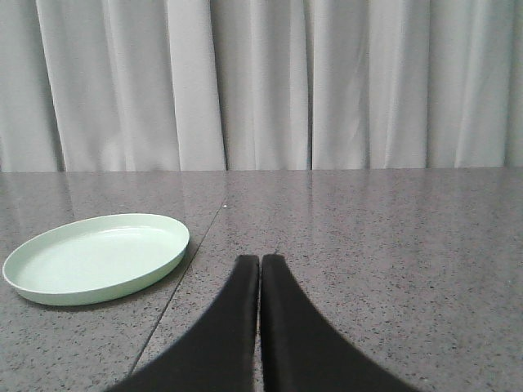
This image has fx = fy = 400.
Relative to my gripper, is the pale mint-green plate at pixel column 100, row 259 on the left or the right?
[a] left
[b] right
a
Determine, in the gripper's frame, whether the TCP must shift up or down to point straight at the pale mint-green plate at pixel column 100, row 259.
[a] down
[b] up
a
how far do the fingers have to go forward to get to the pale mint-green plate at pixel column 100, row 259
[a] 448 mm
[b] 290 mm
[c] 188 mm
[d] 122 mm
b
